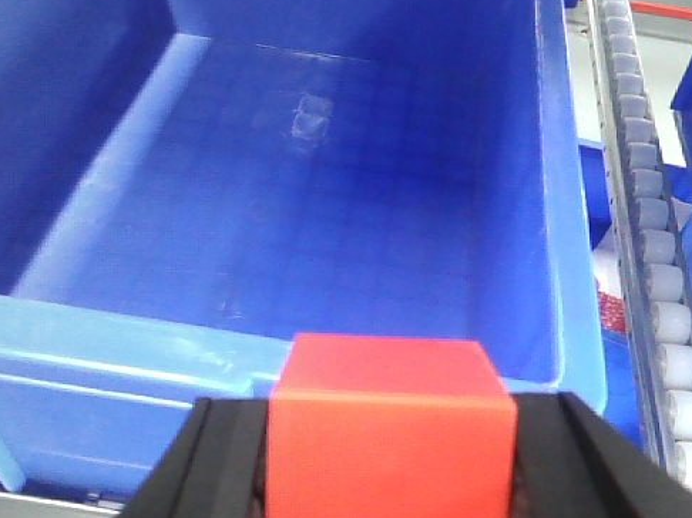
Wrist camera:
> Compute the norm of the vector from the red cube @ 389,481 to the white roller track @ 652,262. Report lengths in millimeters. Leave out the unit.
498
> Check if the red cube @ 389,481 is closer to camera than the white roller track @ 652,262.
yep
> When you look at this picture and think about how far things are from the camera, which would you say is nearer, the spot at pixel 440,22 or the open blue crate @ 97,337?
open blue crate @ 97,337
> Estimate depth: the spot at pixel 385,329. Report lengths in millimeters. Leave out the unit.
459
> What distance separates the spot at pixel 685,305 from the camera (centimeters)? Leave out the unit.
51
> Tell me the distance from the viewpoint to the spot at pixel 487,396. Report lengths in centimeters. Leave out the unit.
9
